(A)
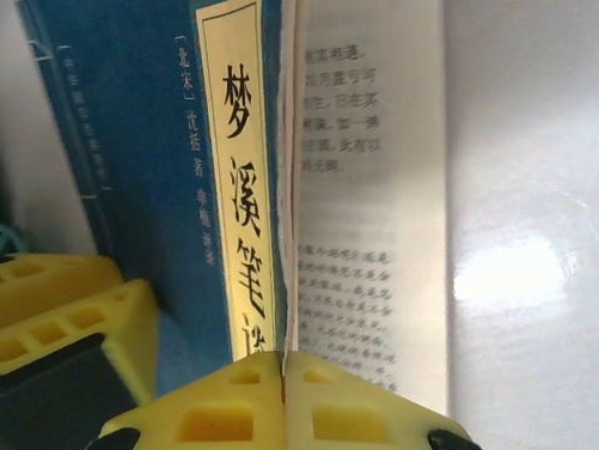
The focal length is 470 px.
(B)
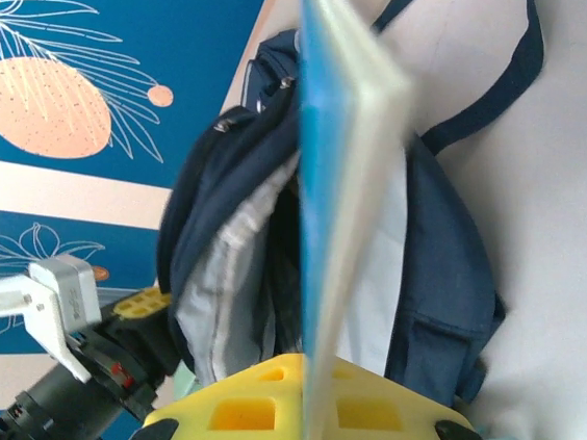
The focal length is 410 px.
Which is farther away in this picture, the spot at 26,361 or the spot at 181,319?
The spot at 26,361 is the more distant one.

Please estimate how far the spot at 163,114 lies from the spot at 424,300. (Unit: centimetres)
Roughly 47.4 cm in a straight line.

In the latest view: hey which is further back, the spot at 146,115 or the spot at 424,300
The spot at 146,115 is further away.

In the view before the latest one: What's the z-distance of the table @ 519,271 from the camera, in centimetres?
Depth: 13.1 cm.

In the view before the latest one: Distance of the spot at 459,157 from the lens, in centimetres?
Approximately 12.3 cm.

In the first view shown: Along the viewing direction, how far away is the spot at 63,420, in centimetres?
Depth: 11.4 cm.

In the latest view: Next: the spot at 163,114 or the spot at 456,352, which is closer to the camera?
It looks like the spot at 456,352 is nearer.

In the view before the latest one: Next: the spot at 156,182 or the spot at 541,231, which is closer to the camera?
The spot at 541,231 is nearer the lens.

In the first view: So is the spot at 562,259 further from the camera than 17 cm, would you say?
No

